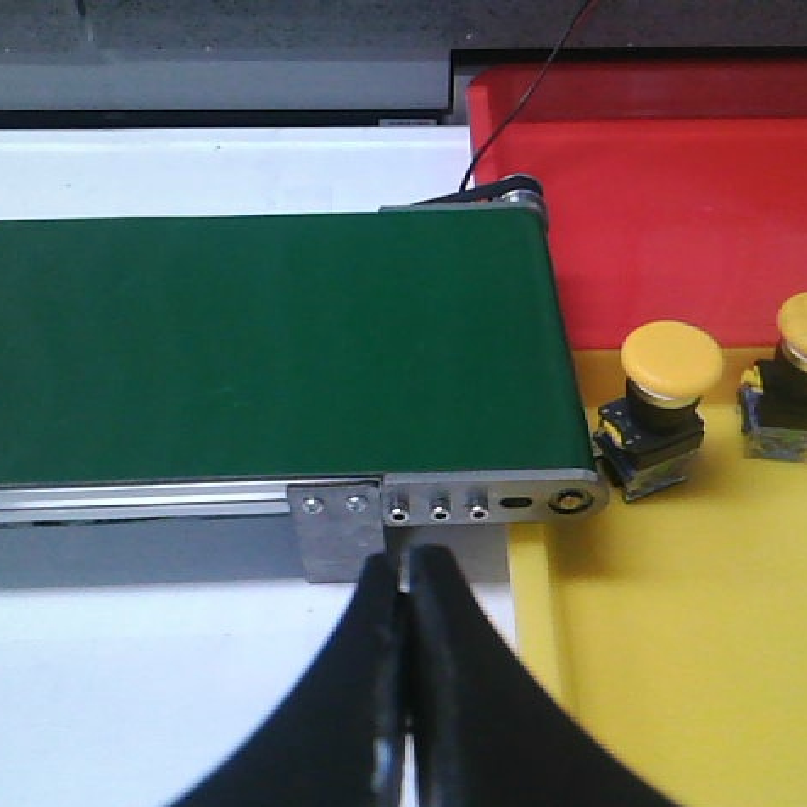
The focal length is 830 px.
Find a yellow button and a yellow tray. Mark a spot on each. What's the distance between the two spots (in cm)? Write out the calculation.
Yellow button: pixel (672, 360), depth ≈ 31.6 cm
Yellow tray: pixel (743, 626), depth ≈ 32.6 cm
Offset across the image ≈ 10.7 cm
Depth offset = 32.6 - 31.6 = 1.0 cm
Distance = sqrt(offset across the image^2 + depth offset^2) = sqrt(10.7^2 + 1.0^2) = 10.7 cm
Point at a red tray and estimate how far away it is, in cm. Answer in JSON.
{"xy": [717, 187], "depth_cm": 51.1}
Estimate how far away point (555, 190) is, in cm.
51.2
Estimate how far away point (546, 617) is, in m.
0.303
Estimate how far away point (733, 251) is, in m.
0.472
